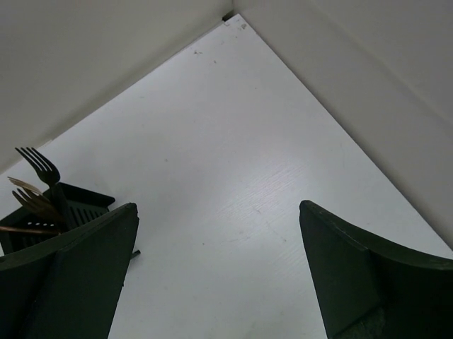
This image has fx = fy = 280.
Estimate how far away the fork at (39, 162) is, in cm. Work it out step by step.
Physical span ≈ 5.1 cm
Endpoints: (27, 147), (56, 183)
Span in pixels = √((56 − 27)² + (183 − 147)²) = 46 px
Depth = focal length × physical span / span in pixels = 280 × 5.1 / 46 = 31.0 cm
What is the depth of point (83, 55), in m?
0.44
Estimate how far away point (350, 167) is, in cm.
42.5
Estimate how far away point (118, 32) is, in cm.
44.4
